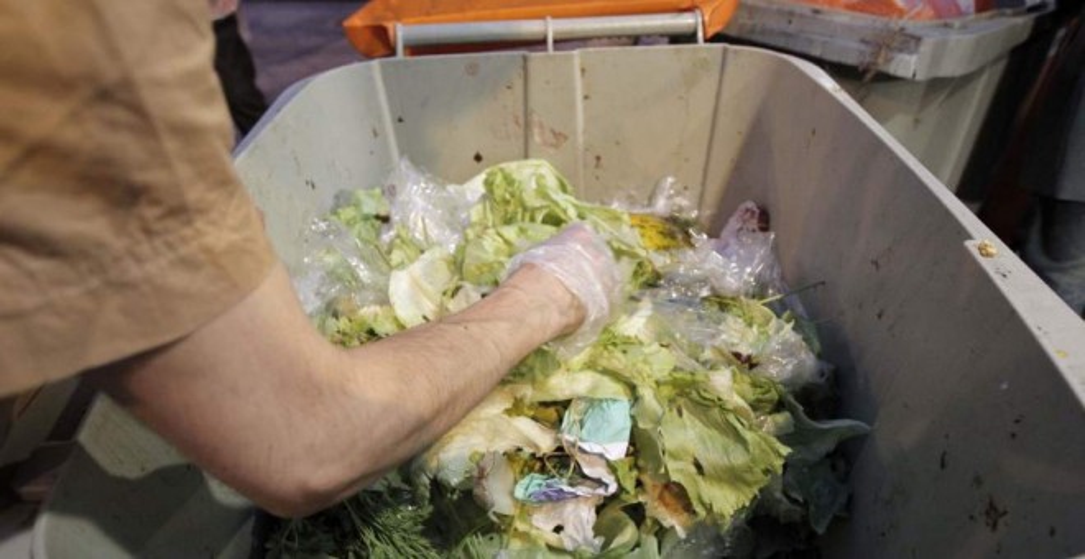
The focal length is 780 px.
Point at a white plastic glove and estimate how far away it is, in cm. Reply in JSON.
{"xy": [579, 278], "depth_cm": 71.2}
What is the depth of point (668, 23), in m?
0.954
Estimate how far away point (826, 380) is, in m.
0.772
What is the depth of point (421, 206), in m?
0.969
